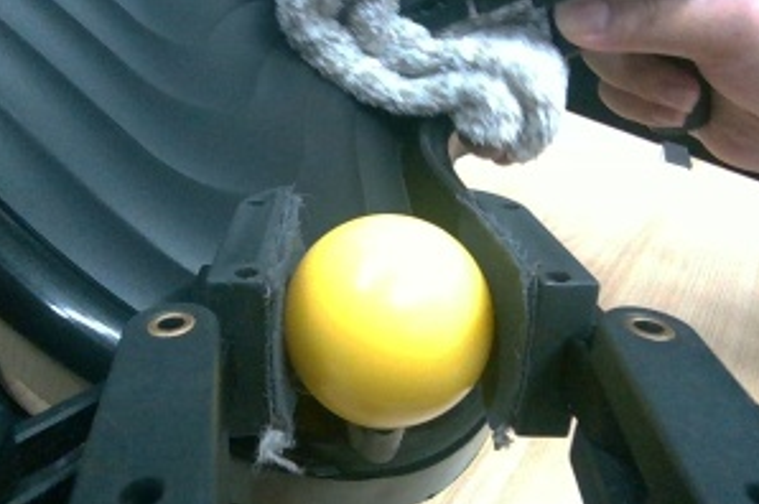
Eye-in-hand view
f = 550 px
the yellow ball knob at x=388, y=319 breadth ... 34 mm.
